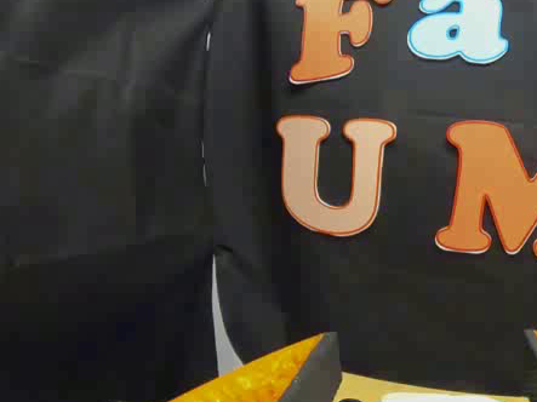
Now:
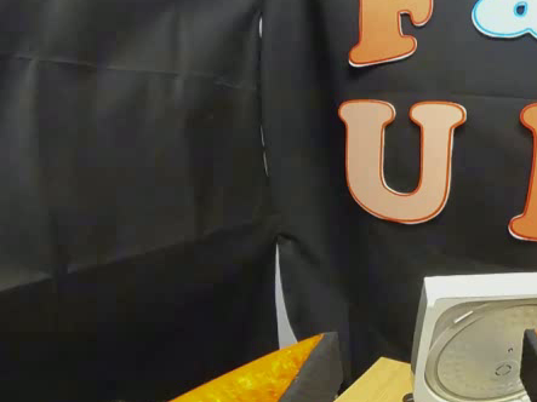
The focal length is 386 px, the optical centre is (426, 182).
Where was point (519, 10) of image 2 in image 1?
[452, 33]
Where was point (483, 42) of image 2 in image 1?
[415, 63]
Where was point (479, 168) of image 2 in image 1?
[407, 183]
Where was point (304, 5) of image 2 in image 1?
[252, 21]
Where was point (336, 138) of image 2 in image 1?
[273, 152]
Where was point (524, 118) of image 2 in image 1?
[450, 135]
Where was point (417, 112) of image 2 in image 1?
[351, 128]
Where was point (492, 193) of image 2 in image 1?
[419, 206]
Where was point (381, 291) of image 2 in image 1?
[313, 301]
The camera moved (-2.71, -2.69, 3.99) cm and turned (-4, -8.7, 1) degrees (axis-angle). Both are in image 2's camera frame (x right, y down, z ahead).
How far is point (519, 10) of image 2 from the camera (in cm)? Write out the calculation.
In image 1: (452, 33)
Lens distortion: too large to triangulate
Depth ≈ 73.3 cm
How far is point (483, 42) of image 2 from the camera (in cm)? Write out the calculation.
In image 1: (415, 63)
Lens distortion: too large to triangulate
Depth ≈ 76.7 cm
